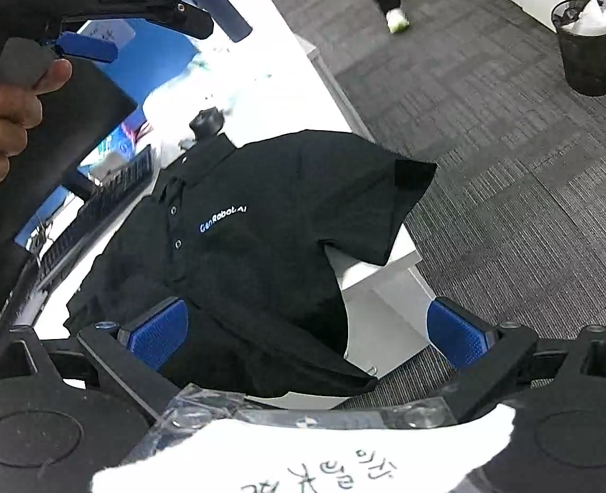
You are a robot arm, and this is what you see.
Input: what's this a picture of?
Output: it's a view from a gripper looking down at a black polo shirt laid out on a white office desk.
Input: Quick check: how far is the keyboard seen at (78, 225) from the white table seen at (374, 282) (meters)?
Output: 0.705
Input: Please tell me the depth of the white table seen at (374, 282) as seen from the camera. [meters]
Output: 0.376
Input: need distance the black polo shirt seen at (268, 235) to the monitor seen at (31, 160)
[meters]
Output: 0.618
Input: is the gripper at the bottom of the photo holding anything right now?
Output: no, its blue-padded jaws are open with nothing gripped between them.
Input: Which is farther out, the keyboard seen at (78, 225) or the monitor seen at (31, 160)?
Output: keyboard
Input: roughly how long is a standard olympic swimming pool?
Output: it's 50 metres long.
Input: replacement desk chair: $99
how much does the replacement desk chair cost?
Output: it costs $99.
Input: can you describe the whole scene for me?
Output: a black short-sleeved polo shirt is spread over a white desk in what looks like an office, with a keyboard and a dark screen off to the left. the floor is grey patterned carpet, and there's a black bin in the top right corner. a hand holding a black device shows at the top left, and black jaws with blue pads are at the bottom.
